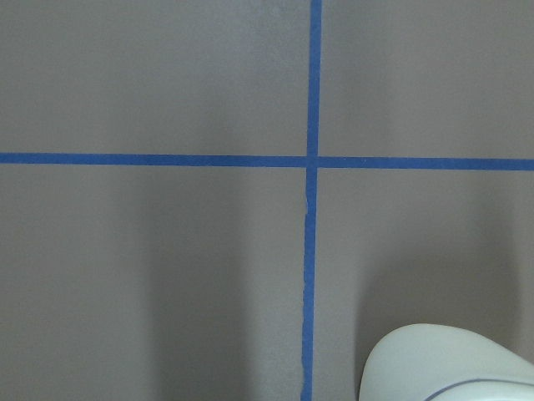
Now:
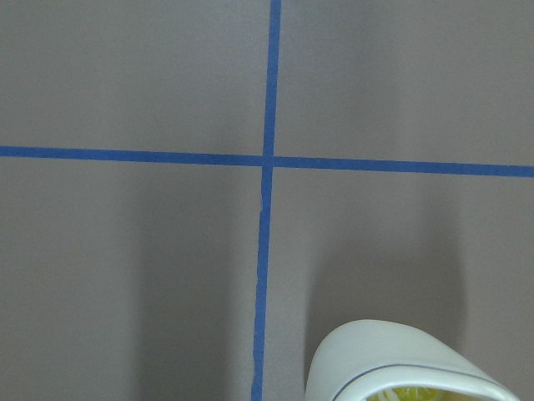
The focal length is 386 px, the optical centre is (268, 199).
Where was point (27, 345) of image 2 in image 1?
[69, 357]
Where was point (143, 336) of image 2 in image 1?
[187, 345]
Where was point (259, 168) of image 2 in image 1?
[303, 169]
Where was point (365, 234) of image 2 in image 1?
[415, 235]
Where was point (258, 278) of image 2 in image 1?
[305, 283]
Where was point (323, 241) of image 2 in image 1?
[371, 244]
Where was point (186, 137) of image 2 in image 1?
[225, 139]
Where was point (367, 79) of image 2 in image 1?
[415, 72]
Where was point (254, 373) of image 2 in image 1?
[303, 380]
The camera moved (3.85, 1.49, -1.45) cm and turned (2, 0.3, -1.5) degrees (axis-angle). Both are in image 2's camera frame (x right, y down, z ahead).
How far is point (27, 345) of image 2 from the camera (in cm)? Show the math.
Same point in image 1: (69, 357)
Lens distortion: small
With the camera's turn undone = (69, 357) rotated by (-2, -0.3, 1.5) degrees = (59, 368)
Shift in x = 59 − 27 = 32 px
Pixels from centre = 59 − 268 = -209 px
Depth = (focal length × move right − pixels from centre × move ahead) / shift = (386 × 3.85 − (-209) × (-1.45)) / 32 = (1486.1 − 303.05) / 32 = 1183.05 / 32 = 37.0 cm
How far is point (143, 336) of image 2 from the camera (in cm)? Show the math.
Same point in image 1: (187, 345)
Lens distortion: small
With the camera's turn undone = (187, 345) rotated by (-2, -0.3, 1.5) degrees = (180, 359)
Shift in x = 180 − 143 = 37 px
Pixels from centre = 180 − 268 = -88 px
Depth = (focal length × move right − pixels from centre × move ahead) / shift = (386 × 3.85 − (-88) × (-1.45)) / 37 = (1486.1 − 127.6) / 37 = 1358.5 / 37 = 36.7 cm
